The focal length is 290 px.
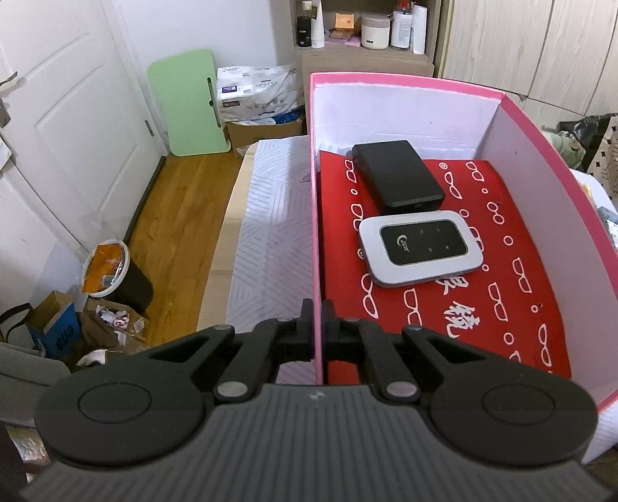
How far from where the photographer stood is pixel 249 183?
30.8 cm

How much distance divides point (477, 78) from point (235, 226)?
0.966m

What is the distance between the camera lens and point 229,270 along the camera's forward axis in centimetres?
25.3

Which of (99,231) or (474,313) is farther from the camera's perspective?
(99,231)

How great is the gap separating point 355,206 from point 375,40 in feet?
2.774

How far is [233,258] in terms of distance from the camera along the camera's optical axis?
10.19 inches

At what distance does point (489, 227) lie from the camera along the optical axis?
23.3 centimetres

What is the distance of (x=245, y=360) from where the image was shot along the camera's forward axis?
0.071m

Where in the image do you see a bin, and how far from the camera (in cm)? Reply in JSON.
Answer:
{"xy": [115, 274], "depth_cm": 78.7}

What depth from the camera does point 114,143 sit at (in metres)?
1.015

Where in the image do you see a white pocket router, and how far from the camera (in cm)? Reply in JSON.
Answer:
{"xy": [420, 247], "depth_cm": 21.4}

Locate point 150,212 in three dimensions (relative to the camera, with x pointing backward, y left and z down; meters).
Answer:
(-1.224, 0.776, -0.121)

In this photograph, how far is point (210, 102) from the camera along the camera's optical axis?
3.963 ft

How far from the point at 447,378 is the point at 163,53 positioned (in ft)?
5.012

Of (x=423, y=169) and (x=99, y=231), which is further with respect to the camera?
(x=99, y=231)

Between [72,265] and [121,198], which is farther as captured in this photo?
[121,198]

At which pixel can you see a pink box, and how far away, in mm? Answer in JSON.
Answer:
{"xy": [409, 83], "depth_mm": 241}

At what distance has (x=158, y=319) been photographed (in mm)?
929

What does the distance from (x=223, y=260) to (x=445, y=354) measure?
0.724 feet

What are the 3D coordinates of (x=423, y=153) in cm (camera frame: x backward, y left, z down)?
(-30.0, -12.1, -9.4)
